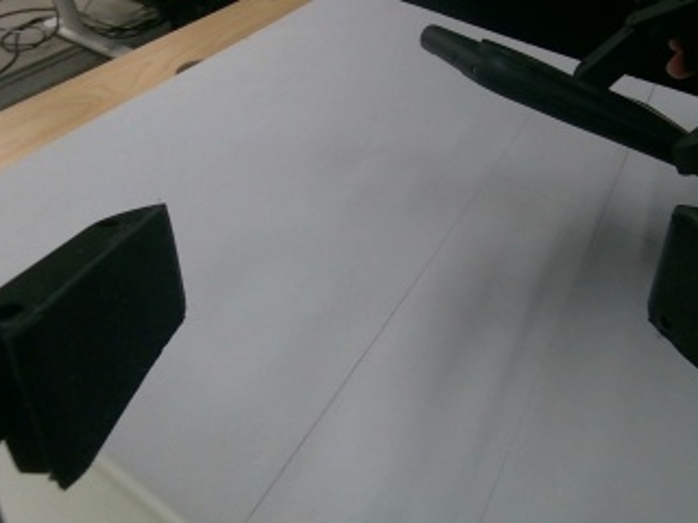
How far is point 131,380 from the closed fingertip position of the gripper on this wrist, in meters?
0.061

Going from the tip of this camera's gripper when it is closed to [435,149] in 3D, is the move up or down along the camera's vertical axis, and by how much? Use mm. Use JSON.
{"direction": "up", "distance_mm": 91}

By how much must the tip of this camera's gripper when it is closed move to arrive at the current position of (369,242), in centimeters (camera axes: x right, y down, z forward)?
(0.2, -0.8, 22.0)

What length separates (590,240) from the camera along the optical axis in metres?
0.336

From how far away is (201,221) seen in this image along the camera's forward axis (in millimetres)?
335

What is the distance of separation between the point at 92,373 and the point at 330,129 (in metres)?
0.364

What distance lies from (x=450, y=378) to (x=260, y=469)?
4.34 inches

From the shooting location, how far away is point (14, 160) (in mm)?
401

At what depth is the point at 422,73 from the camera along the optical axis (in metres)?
0.476

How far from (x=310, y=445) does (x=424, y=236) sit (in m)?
0.162

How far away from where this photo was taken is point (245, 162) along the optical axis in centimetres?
37.8

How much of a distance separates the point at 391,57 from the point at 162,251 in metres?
0.467

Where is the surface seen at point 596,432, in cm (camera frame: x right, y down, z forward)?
(13.4, 9.3, 24.5)

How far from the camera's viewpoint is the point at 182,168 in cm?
37.0

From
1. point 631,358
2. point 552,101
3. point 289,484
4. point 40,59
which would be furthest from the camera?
point 40,59

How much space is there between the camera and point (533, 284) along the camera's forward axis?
12.14 inches

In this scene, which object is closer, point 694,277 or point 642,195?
point 694,277

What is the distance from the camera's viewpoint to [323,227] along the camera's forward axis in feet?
1.098

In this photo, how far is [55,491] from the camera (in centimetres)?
22.1

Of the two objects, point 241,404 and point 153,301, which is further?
point 241,404

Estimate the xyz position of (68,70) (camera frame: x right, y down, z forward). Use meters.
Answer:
(-0.941, -0.645, 1.667)

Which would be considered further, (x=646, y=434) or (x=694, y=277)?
(x=646, y=434)

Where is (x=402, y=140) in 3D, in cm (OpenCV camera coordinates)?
(4.6, -10.4, 40.3)

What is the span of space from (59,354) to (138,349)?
0.055ft

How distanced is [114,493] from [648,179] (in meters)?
0.432

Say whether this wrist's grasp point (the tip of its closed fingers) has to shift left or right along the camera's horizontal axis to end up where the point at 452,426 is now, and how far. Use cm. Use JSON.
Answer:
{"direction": "right", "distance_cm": 4.2}

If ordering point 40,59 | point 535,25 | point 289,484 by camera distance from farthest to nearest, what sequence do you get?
point 40,59 > point 535,25 > point 289,484
